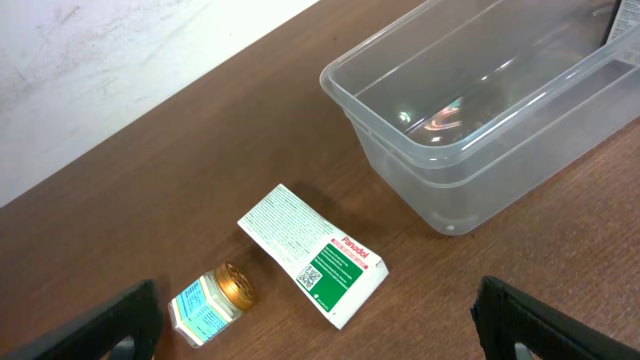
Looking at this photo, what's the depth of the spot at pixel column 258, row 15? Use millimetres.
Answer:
565 mm
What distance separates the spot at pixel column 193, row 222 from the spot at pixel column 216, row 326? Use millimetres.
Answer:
140 mm
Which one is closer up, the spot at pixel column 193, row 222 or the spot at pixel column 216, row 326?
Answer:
the spot at pixel column 216, row 326
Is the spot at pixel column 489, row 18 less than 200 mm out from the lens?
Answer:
no
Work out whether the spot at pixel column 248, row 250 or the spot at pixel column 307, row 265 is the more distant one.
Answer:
the spot at pixel column 248, row 250
